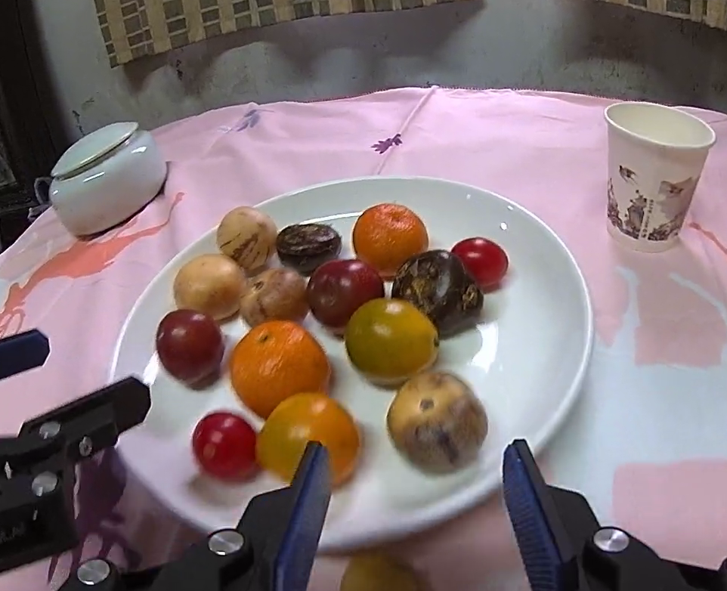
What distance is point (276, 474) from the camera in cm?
17.6

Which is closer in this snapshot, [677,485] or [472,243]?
[677,485]

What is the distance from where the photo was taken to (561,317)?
0.211 meters

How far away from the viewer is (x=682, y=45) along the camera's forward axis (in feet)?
2.171

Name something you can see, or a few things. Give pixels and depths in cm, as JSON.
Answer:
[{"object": "small yellowish fruit", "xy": [385, 587], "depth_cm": 13.6}]

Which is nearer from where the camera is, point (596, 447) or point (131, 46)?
point (596, 447)

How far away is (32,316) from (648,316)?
478mm

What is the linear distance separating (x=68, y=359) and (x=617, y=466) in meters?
0.349

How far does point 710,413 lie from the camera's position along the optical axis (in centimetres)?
16.5

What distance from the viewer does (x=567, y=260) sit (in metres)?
0.225

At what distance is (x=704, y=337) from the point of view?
0.646 feet

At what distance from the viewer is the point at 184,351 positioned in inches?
8.80

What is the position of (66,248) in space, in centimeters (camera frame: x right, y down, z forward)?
(-32.6, -5.8, 43.3)

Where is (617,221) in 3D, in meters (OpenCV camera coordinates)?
(0.162, -0.051, 0.265)

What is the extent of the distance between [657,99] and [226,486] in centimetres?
100.5

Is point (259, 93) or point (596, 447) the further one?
point (259, 93)

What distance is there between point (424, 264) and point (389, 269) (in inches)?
1.43

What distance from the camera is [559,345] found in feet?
0.655
